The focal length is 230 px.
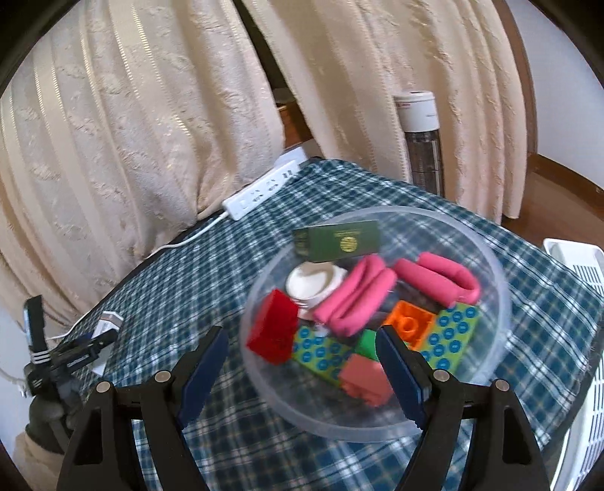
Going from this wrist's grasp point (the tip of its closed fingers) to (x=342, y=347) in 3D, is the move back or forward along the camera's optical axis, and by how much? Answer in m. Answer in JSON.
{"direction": "forward", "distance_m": 0.037}

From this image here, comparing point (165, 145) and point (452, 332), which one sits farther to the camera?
point (165, 145)

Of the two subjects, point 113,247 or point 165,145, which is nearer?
point 165,145

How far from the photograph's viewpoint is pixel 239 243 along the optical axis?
380 millimetres

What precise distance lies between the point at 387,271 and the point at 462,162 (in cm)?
75.6

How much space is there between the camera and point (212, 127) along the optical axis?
431 mm

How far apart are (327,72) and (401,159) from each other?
0.273 m

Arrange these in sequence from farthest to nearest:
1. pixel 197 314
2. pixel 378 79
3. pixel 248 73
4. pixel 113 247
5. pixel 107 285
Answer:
pixel 107 285, pixel 113 247, pixel 378 79, pixel 248 73, pixel 197 314

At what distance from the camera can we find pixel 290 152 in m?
0.550

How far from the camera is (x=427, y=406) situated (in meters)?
0.059

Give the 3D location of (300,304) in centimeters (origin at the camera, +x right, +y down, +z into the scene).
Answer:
(-0.3, 3.5, 21.0)

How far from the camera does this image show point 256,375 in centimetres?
15.4

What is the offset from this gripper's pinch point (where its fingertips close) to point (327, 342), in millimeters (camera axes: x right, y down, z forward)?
(17, 23, 45)

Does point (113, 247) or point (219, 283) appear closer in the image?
point (219, 283)

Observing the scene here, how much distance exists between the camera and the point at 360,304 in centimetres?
16.6

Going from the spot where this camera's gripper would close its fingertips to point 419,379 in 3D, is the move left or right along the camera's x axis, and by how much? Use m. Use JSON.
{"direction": "right", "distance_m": 0.040}

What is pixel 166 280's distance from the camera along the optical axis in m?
0.397

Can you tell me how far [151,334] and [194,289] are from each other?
10.5 centimetres

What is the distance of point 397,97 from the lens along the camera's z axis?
407 mm

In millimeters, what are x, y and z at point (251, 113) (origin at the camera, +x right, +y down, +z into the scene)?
(-94, -277, 350)

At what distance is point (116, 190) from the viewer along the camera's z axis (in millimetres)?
398

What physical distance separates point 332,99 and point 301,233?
455 mm

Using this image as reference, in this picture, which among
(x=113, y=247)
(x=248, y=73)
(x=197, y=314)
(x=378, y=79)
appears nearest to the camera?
(x=197, y=314)

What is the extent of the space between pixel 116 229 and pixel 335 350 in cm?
58.9

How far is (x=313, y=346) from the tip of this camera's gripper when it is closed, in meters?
0.055

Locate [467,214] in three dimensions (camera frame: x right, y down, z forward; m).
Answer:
(0.198, -0.062, 0.226)

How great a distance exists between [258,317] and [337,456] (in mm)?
131
